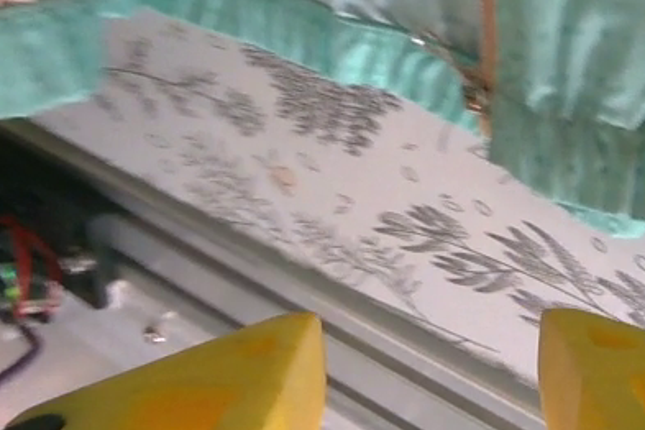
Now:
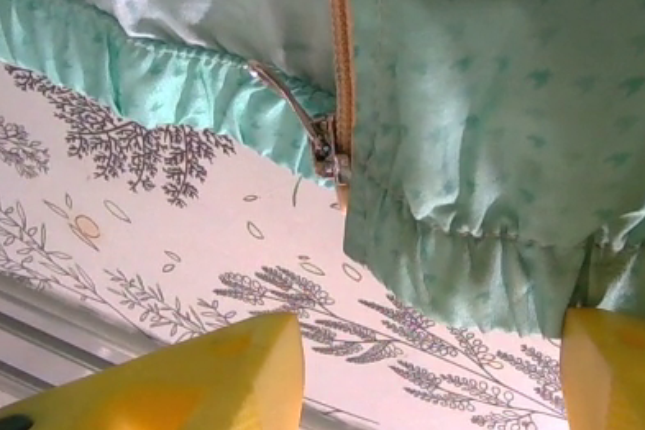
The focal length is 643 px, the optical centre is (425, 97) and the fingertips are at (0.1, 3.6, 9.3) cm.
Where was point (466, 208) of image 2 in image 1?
[562, 98]
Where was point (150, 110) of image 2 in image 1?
[345, 72]
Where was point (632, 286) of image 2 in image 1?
out of view
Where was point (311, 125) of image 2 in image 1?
[462, 71]
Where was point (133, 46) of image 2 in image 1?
[339, 23]
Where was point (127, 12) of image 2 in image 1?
out of view
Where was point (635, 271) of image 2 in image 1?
out of view
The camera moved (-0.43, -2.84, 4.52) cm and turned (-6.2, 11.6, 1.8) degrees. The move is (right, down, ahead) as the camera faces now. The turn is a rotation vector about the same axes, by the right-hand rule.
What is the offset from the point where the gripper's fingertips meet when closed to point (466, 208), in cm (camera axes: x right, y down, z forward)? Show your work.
Same point in image 1: (562, 98)
Lens distortion: small
Corrected for the turn = (562, 98) rotated by (6.2, -11.6, -1.8) degrees = (429, 26)
Parallax in y = 26 - 208 = -182 px
Pixels from centre = 26 - 97 = -71 px
Depth = (focal length × move down - pixels from centre × move ahead) / parallax = (643 × (-2.84) - (-71) × 4.52) / (-182) = (-1826.12 - (-320.92)) / (-182) = -1505.2 / (-182) = 8.3 cm
Right of the camera = (x - centre x) × depth / focal length = (466 - 425) × 8.3 / 643 = 0.5 cm
Down from the camera = (y - centre y) × depth / focal length = (208 - 97) × 8.3 / 643 = 1.4 cm
From the fingertips = (right, down, depth) - fingertips = (0.5, 1.4, 8.3) - (0.1, 3.6, 9.3) = (0.4, -2.2, -1.0) cm
Between the fingers? no
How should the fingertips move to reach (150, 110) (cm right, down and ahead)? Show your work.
Same point in image 1: (345, 72)
Lens distortion: small
Corrected for the turn = (345, 72) rotated by (6.2, -11.6, -1.8) degrees = (204, 3)
Parallax in y = 3 - 110 = -107 px
Pixels from centre = 3 - 97 = -94 px
Depth = (focal length × move down - pixels from centre × move ahead) / parallax = (643 × (-2.84) - (-94) × 4.52) / (-107) = (-1826.12 - (-424.88)) / (-107) = -1401.24 / (-107) = 13.1 cm
Right of the camera = (x - centre x) × depth / focal length = (150 - 425) × 13.1 / 643 = -5.6 cm
Down from the camera = (y - centre y) × depth / focal length = (110 - 97) × 13.1 / 643 = 0.3 cm
From the fingertips = (right, down, depth) - fingertips = (-5.6, 0.3, 13.1) - (0.1, 3.6, 9.3) = (-5.7, -3.3, 3.8) cm
Between the fingers? no
